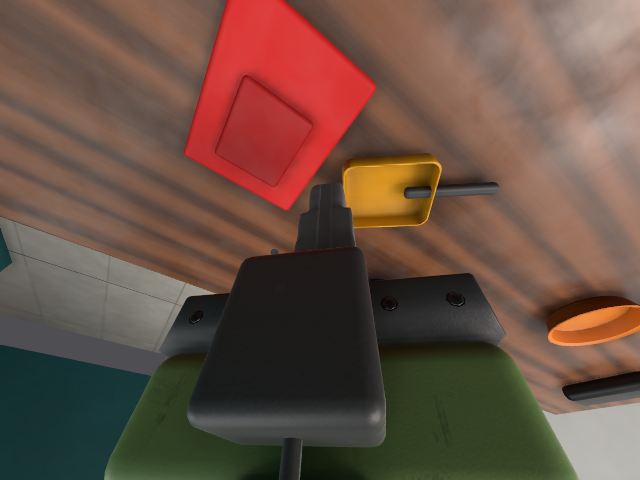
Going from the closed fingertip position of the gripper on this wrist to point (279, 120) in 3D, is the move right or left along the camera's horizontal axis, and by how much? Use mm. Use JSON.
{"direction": "left", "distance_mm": 38}

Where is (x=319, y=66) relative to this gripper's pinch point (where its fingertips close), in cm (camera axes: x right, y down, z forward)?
(-0.7, -9.6, 0.8)

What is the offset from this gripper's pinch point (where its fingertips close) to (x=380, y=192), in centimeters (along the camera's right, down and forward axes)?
(5.6, -2.4, 8.6)

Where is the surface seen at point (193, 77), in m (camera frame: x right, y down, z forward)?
(-0.098, -0.125, 0.182)

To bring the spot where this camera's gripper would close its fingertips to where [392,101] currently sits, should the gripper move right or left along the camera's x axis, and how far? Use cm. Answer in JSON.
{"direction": "right", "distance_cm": 5.2}

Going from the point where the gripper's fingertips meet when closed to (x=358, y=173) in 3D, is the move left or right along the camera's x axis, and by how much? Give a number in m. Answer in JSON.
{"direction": "right", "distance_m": 0.031}

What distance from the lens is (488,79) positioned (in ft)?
0.577

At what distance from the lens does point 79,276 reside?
5.283ft

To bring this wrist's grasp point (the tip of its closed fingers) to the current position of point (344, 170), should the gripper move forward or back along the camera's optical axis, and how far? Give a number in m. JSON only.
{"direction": "forward", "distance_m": 0.053}

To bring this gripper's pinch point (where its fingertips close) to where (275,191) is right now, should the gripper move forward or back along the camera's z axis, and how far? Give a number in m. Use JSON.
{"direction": "forward", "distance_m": 0.078}

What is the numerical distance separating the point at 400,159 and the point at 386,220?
0.224 ft

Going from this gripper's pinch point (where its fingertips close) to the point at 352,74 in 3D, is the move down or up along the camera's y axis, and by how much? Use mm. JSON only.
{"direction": "up", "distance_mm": 92}

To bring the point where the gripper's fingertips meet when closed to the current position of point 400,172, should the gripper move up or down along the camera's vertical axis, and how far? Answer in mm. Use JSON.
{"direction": "up", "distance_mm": 40}

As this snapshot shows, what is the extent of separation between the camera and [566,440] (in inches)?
56.59

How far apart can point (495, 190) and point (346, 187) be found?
0.451 ft

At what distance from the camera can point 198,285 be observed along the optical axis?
368mm

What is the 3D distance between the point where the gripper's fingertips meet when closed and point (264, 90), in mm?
96

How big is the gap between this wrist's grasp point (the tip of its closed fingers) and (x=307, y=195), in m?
0.098

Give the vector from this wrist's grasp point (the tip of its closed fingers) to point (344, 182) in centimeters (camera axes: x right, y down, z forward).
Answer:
(1.6, -2.7, 5.7)

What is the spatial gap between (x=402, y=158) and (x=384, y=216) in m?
0.068
